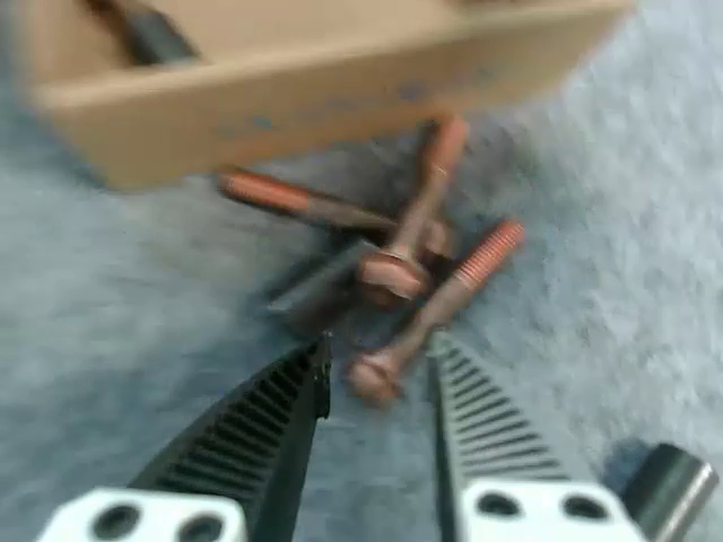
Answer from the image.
The camera sees the loose bolts near column 435, row 298 at a depth of 15.6 centimeters.
Between the spot at column 706, row 449 and the spot at column 406, row 62, the object deeper in the scene is the spot at column 706, row 449.
The photo places the spot at column 582, row 379 at a depth of 16.3 centimeters.
The spot at column 62, row 158 and the spot at column 340, row 45 differ in depth, and the closer of them is the spot at column 340, row 45.
The Euclidean distance from the spot at column 406, row 62 to the loose bolts near column 435, row 298 measures 6.8 centimeters.
Out of the spot at column 580, row 150 and the spot at column 568, row 25, closest to the camera is the spot at column 568, row 25.
